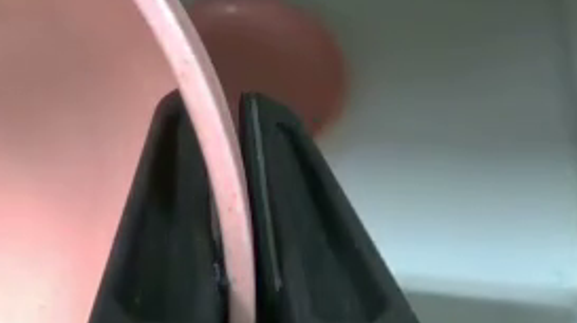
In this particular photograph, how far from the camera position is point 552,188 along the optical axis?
41.6 centimetres

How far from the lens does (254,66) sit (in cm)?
47.8

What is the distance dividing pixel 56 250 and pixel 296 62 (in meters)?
0.337

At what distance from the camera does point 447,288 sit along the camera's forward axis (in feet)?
1.267

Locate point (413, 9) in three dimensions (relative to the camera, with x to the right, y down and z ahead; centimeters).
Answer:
(8.8, -11.2, 52.6)

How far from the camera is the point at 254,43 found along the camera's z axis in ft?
1.574

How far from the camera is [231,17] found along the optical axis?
0.479 metres

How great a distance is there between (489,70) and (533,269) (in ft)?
0.488

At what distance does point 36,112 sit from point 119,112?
2.3 centimetres

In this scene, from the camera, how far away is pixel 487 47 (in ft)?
1.622

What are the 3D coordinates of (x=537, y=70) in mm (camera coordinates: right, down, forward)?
(157, -59, 475)

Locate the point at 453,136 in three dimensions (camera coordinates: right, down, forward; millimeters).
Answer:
(98, -16, 447)

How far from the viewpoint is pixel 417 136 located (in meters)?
0.449

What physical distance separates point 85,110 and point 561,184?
1.098ft

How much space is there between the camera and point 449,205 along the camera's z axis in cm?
41.5

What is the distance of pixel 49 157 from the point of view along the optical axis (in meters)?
0.152
